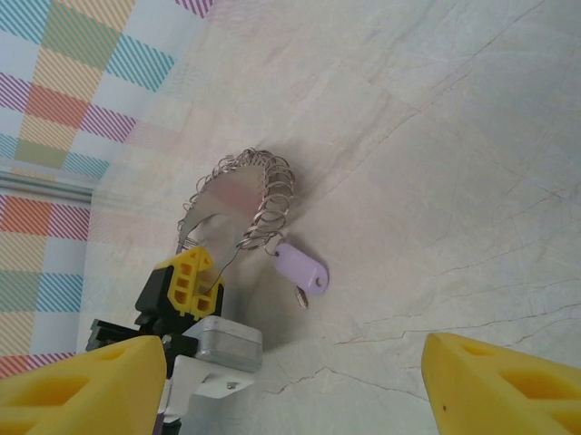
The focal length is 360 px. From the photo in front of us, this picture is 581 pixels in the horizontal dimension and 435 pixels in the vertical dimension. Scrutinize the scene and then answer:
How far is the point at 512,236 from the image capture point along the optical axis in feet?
0.506

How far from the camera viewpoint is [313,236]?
250 millimetres

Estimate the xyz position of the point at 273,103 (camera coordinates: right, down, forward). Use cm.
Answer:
(-1.1, -10.2, 31.6)

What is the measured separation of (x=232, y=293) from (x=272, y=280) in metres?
0.057

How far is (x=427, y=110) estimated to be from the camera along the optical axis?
19.7cm

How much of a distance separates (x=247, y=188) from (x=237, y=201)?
20 mm

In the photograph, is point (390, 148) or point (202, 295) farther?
point (202, 295)

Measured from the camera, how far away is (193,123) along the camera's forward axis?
450 millimetres

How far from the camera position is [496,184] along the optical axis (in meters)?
0.163

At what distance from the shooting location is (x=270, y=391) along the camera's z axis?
25.6 centimetres

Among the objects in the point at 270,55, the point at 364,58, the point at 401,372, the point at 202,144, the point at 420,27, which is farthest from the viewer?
the point at 202,144

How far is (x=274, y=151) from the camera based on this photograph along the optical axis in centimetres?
30.3

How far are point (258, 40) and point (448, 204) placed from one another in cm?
27.2

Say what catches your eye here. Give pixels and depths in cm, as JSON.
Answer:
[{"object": "lilac key", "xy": [301, 266], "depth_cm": 24.3}]

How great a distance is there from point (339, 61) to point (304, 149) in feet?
0.226

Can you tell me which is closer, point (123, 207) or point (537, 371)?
point (537, 371)

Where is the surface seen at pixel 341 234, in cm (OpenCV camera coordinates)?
(3.6, 1.0, 23.0)

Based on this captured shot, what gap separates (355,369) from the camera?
0.670 ft
